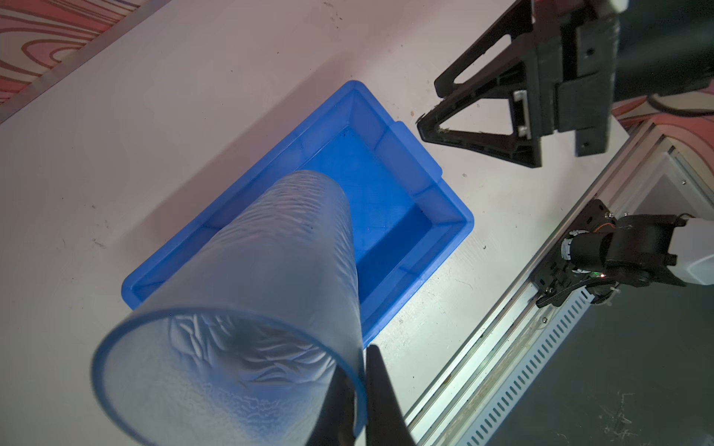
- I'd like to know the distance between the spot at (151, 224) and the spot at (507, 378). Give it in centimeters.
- 61.2 cm
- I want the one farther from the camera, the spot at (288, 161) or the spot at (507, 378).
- the spot at (507, 378)
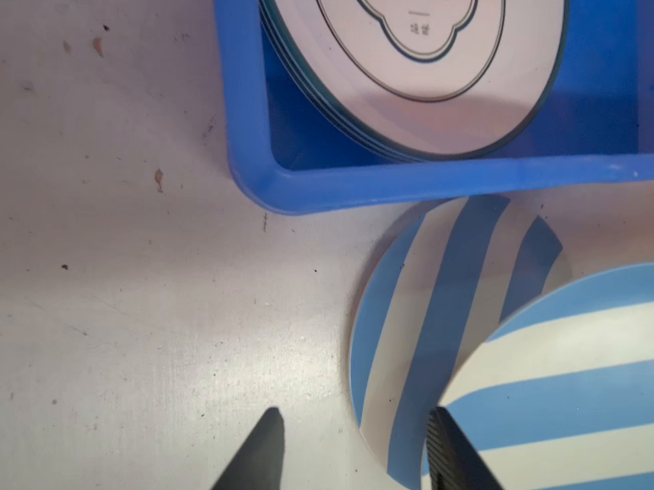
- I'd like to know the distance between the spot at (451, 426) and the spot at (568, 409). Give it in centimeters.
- 12.7 cm
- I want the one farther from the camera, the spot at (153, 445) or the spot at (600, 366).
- the spot at (153, 445)
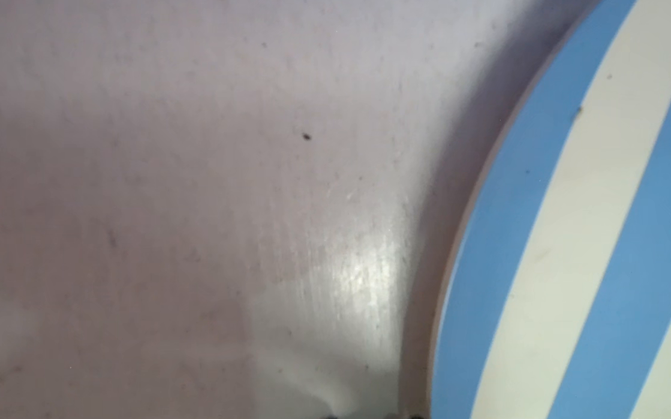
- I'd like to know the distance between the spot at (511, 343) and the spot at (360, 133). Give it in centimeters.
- 6.2 cm
